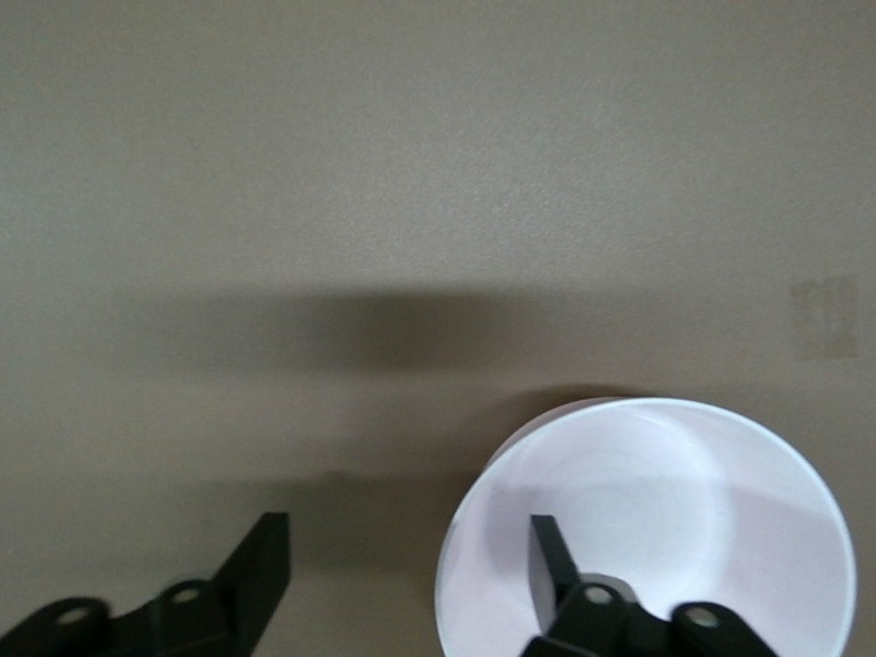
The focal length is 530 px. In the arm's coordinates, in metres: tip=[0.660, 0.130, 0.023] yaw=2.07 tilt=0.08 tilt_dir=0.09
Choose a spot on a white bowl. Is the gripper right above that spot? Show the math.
White bowl: pixel (676, 498)
Spot straight below the gripper: (417, 488)
Offset right in the picture ≈ 0.095 m
Offset up in the picture ≈ -0.004 m
Picture right, in the arm's axes = (cos(yaw), sin(yaw)) = (cos(2.07), sin(2.07)) = (-0.479, 0.878)
Picture up, in the arm's axes = (-sin(yaw), cos(yaw)) = (-0.878, -0.479)
Move = offset right × picture right + offset up × picture up = 0.095 × (-0.479, 0.878) + (-0.004) × (-0.878, -0.479) = (-0.042, 0.085) m
Goal = tip + move = (0.660, 0.130) + (-0.042, 0.085) = (0.618, 0.215) m
Distance to move = √((-0.042)² + 0.085²) = 0.095 m
Lined up (within 0.02 m)? 0.095 ≥ 0.02, so no
